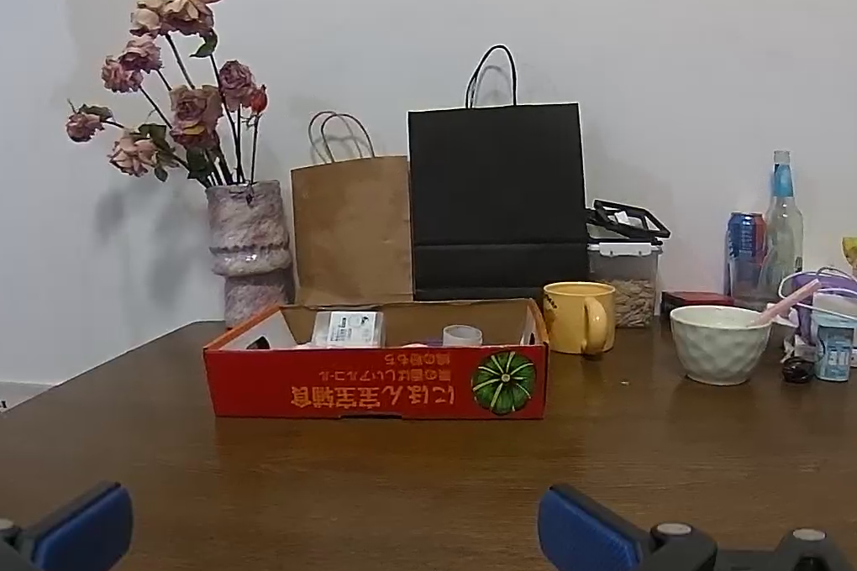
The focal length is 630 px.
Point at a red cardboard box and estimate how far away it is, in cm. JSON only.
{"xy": [259, 370], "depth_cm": 60.3}
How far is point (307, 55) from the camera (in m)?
0.999
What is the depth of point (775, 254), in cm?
79.0
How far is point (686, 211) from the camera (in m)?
0.876
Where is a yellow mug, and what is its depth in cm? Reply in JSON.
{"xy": [580, 309], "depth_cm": 73.1}
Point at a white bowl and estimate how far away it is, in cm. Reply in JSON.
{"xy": [721, 347], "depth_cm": 56.0}
